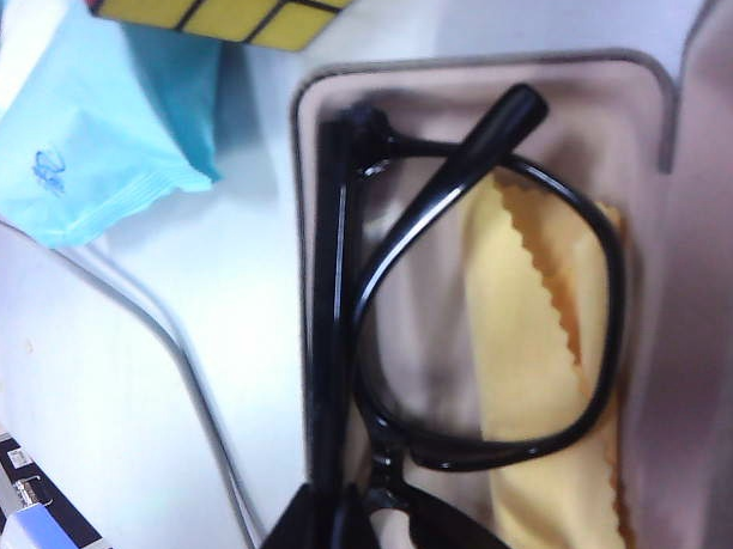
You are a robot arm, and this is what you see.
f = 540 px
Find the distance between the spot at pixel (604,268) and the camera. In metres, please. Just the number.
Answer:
0.099
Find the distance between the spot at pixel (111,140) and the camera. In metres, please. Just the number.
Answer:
0.155
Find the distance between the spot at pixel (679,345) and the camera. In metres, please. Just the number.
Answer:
0.094
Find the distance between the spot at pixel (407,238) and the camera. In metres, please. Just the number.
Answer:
0.095
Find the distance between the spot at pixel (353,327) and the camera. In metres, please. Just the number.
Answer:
0.096
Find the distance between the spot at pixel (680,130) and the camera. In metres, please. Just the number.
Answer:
0.091
